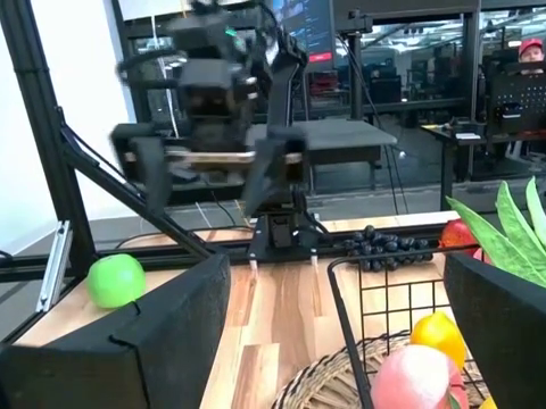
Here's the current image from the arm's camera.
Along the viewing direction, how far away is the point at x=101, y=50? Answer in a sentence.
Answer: The point at x=101, y=50 lies at roughly 3.34 m from the camera.
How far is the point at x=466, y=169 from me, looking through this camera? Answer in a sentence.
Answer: The depth of the point at x=466, y=169 is 3.27 m.
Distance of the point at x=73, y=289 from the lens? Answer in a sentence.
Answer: Seen from the camera, the point at x=73, y=289 lies at a depth of 0.65 m.
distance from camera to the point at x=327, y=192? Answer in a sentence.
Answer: Relative to the camera, the point at x=327, y=192 sits at a depth of 3.78 m.
